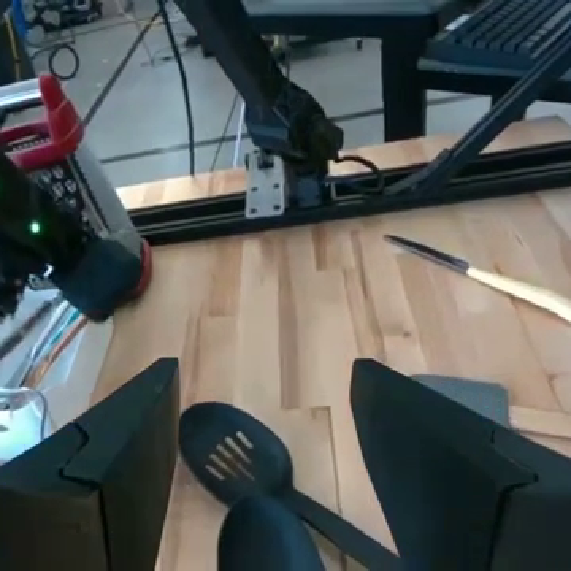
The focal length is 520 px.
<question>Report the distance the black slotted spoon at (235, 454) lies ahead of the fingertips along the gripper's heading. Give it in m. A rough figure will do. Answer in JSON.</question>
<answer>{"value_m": 0.25}</answer>
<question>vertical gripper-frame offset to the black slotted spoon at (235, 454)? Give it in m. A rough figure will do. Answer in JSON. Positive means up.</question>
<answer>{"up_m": -0.21}</answer>
